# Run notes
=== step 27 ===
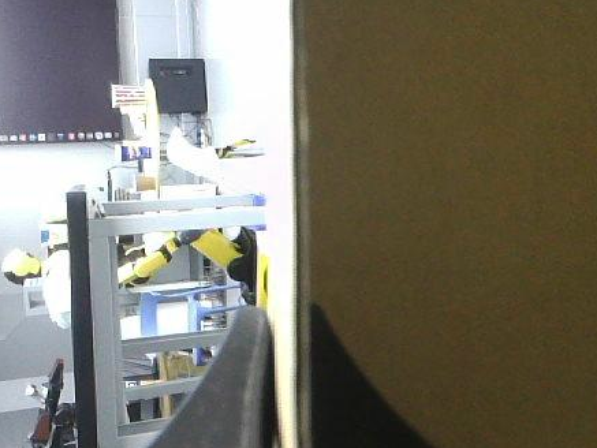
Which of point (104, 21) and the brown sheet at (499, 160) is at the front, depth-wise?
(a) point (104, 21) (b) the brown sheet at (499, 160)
b

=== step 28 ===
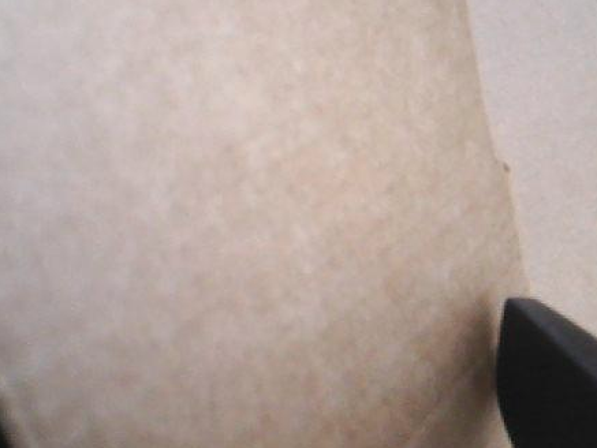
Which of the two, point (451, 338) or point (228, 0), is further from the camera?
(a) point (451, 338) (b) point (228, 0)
a

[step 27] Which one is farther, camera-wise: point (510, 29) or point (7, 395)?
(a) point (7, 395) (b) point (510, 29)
a

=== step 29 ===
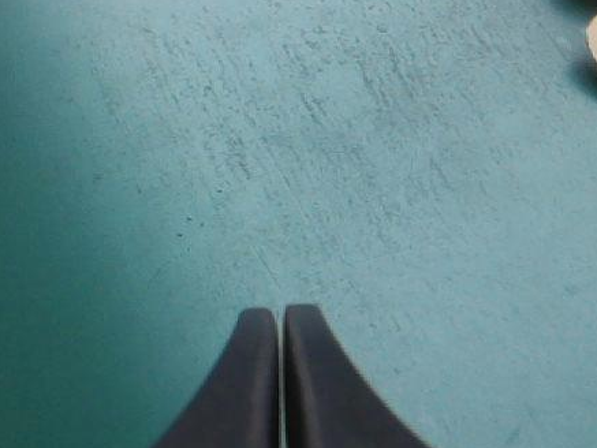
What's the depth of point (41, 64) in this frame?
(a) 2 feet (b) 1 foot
a

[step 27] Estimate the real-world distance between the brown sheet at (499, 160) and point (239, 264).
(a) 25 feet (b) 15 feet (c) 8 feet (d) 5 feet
b

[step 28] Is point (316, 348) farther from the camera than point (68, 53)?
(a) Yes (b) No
a

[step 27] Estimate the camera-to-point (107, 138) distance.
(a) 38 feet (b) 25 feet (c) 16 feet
c

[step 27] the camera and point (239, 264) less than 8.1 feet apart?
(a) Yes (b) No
b

